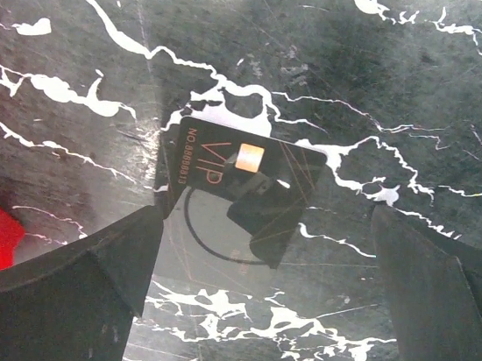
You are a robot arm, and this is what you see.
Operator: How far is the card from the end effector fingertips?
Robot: About 1.9 cm.
